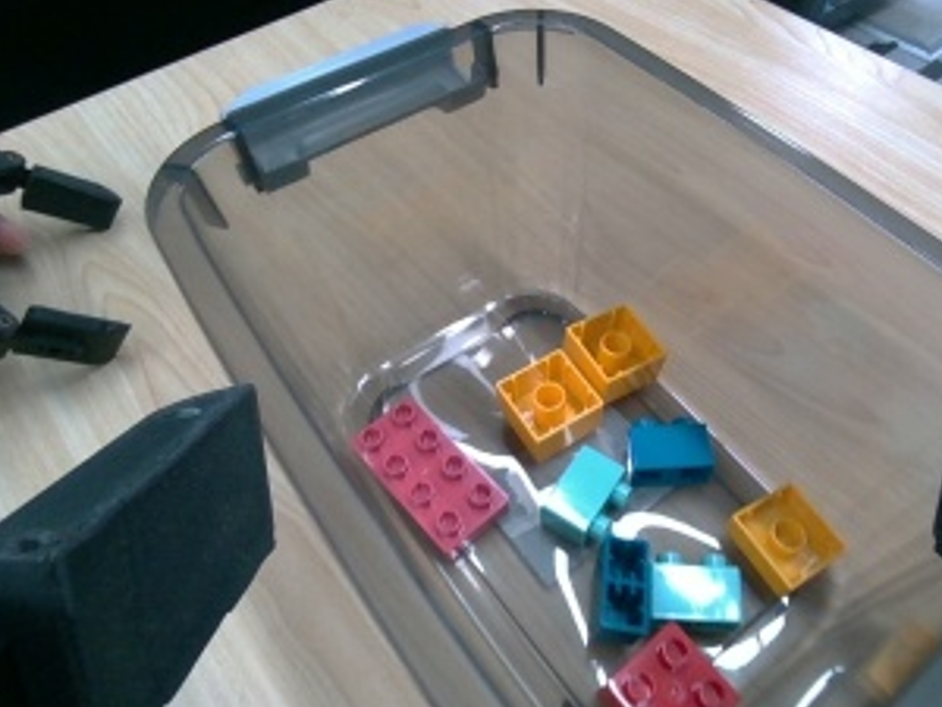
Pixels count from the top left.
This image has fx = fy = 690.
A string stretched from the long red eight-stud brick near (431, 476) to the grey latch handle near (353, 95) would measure 14.0 cm.
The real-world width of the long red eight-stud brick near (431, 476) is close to 3.0 cm.
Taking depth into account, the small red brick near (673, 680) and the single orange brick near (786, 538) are 7.1 cm apart.
